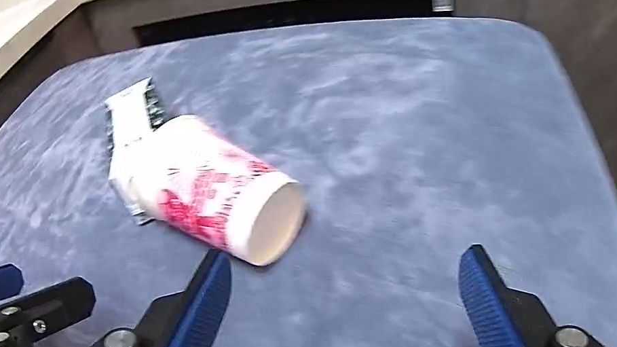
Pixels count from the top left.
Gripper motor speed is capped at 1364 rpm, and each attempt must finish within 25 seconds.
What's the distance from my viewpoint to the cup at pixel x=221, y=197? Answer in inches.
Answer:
The cup at pixel x=221, y=197 sits about 8.3 inches away.
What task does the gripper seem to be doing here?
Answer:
It seems to be approaching the cup and the packet by it, perhaps to pick one up.
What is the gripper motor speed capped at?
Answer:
The gripper motor speed is capped at 1364 rpm.
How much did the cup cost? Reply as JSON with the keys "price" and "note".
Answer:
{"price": null, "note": "The photo does not show what the cup cost."}
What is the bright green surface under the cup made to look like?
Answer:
It's blue-grey and mottled, not bright green.
